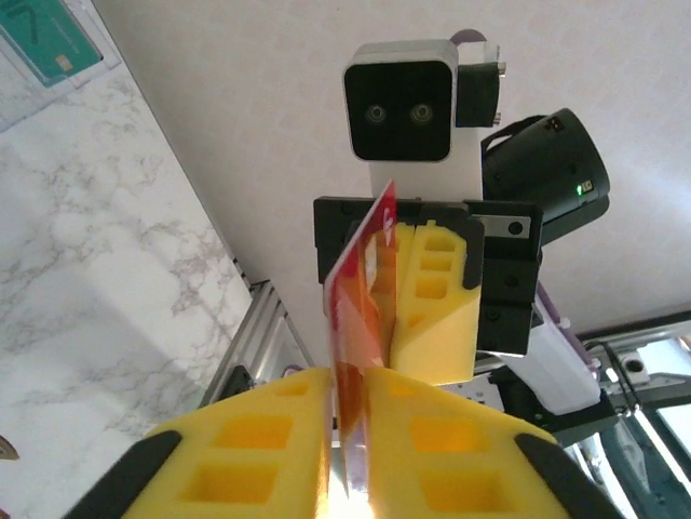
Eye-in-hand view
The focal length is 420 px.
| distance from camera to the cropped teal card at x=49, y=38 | 332 millimeters |
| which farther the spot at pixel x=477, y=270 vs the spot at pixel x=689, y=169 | the spot at pixel x=689, y=169 |
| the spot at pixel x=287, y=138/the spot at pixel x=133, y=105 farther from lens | the spot at pixel x=287, y=138 |
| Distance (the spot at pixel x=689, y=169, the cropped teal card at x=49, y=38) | 791 millimeters |
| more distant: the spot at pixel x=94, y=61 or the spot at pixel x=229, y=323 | the spot at pixel x=229, y=323 |
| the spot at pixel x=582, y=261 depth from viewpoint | 693 millimeters |
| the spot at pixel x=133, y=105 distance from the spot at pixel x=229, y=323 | 318 millimeters |
